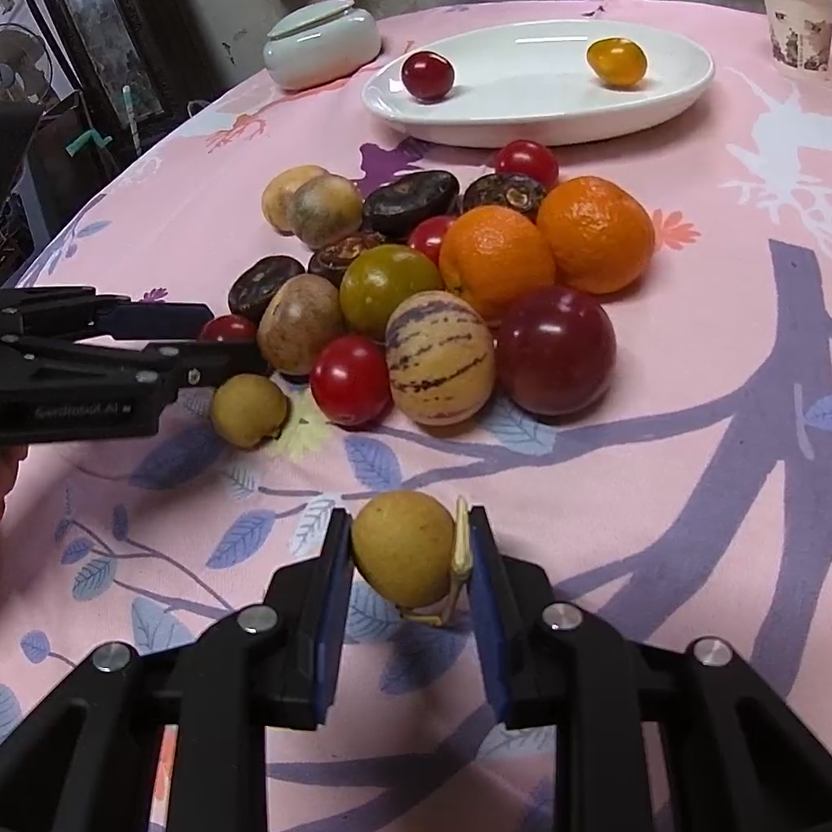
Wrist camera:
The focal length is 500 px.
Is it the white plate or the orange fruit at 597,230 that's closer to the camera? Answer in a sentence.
Checking the white plate against the orange fruit at 597,230, the one with less depth is the orange fruit.

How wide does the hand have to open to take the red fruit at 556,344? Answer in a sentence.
The real width of the red fruit at 556,344 is roughly 3.6 cm.

